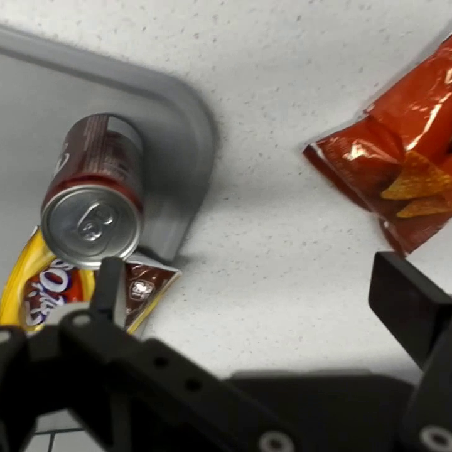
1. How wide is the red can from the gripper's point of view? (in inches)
2.0 in.
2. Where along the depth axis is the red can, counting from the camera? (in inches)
9.6 in.
